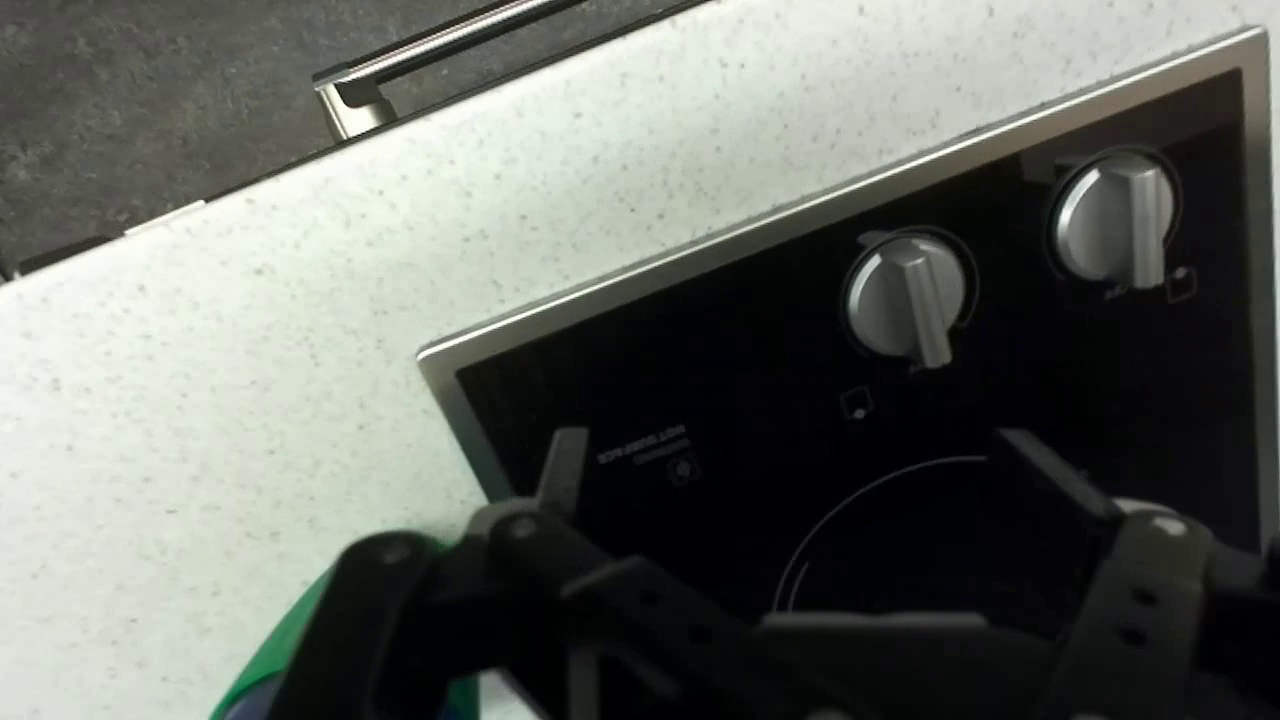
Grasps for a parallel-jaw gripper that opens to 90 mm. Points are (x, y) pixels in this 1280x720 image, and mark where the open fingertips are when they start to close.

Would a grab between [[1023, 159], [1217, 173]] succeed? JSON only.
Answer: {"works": false, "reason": "slips"}

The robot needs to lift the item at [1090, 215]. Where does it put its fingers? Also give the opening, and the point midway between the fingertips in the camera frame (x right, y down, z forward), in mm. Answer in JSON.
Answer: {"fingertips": [[1122, 100], [1133, 315]], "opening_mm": 77, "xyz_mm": [167, -51, 253]}

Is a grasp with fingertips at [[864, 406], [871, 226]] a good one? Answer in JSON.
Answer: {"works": false, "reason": "slips"}

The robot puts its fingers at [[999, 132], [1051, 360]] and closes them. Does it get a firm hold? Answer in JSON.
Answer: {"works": false, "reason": "misses"}

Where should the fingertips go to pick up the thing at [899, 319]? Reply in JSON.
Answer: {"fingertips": [[890, 216], [915, 378]]}

